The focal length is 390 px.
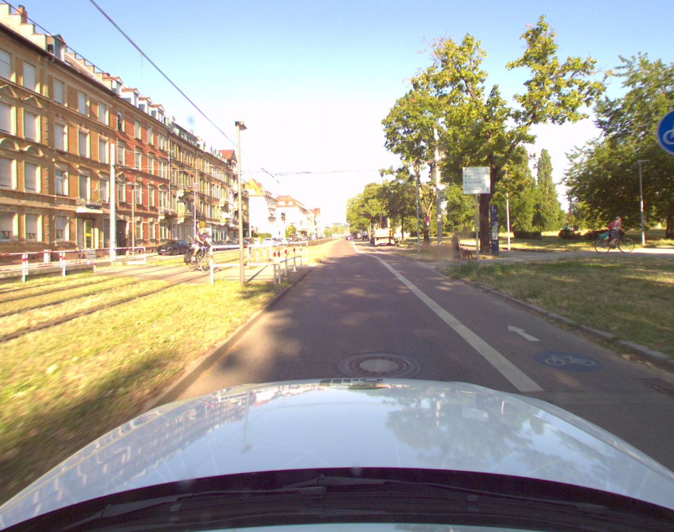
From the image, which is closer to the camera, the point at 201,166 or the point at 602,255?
the point at 602,255

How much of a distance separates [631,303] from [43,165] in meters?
36.7

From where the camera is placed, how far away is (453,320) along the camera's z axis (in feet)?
22.7

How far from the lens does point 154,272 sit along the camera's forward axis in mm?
17405

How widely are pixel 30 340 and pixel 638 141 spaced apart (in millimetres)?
33130

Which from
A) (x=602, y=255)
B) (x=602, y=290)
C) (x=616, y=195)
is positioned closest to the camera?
(x=602, y=290)

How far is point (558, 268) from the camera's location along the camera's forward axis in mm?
12653

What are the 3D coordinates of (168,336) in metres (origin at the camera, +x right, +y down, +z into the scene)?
(-2.23, 0.90, 5.37)

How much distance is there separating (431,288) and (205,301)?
6020 mm

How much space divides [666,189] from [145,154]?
47815 mm

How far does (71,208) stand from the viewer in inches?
1301

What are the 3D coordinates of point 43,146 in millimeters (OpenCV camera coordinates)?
(-22246, -8985, 29548)

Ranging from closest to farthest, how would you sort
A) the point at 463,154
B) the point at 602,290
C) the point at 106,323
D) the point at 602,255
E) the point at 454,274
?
the point at 106,323, the point at 602,290, the point at 454,274, the point at 602,255, the point at 463,154

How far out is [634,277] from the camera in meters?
9.84

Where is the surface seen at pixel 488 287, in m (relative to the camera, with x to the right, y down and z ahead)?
(4.01, 0.54, 10.34)

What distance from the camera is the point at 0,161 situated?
2638cm

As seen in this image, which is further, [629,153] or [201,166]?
[201,166]

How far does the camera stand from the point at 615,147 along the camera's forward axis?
27244mm

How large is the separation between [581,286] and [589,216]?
2214 centimetres

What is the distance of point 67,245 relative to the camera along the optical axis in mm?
32745

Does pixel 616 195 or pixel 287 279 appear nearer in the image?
pixel 287 279

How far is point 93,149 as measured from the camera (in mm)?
35756

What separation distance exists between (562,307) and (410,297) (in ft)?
10.8
